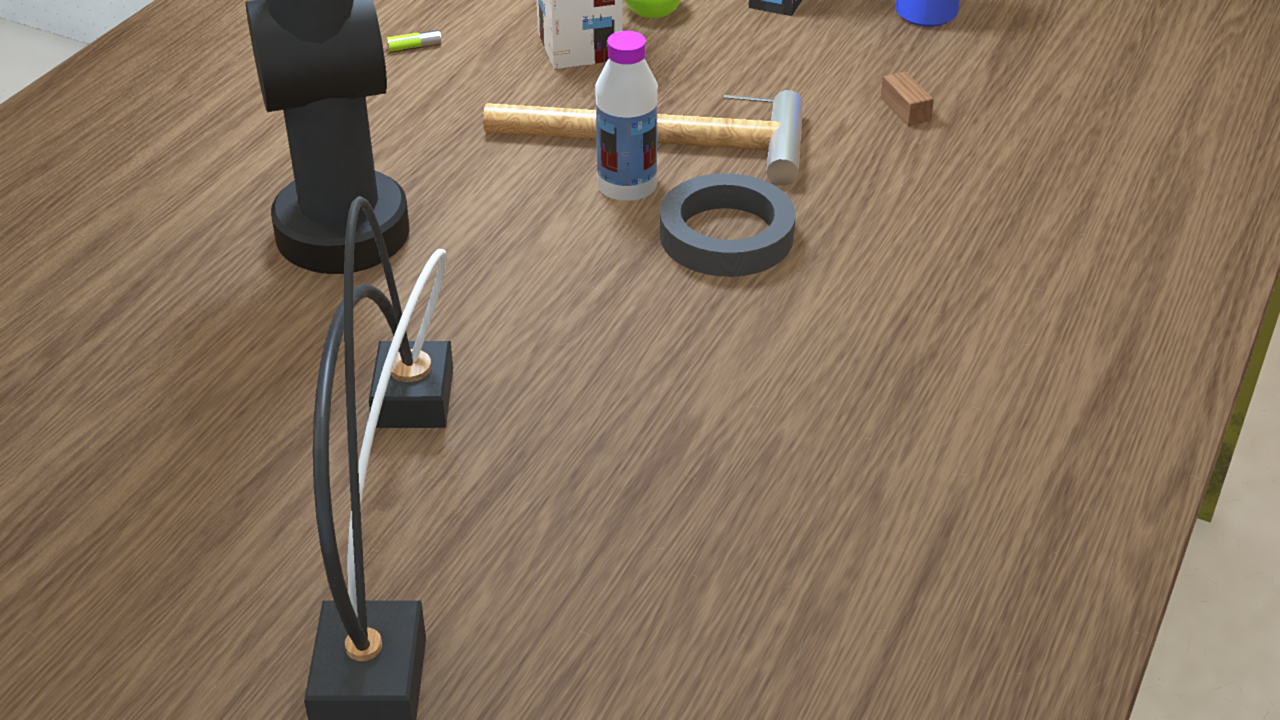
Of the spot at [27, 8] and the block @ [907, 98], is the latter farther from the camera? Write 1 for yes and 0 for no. 0
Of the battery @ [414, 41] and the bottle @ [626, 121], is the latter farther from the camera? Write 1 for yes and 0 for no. 0
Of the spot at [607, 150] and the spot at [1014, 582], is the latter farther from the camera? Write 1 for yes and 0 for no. 0
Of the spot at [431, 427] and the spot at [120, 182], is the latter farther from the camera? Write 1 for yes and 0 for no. 1
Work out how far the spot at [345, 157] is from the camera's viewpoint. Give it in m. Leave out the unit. 1.26
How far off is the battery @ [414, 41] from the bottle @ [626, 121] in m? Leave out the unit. 0.32
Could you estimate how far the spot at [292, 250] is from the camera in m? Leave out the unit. 1.30
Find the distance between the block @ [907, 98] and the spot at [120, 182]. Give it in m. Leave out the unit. 0.69
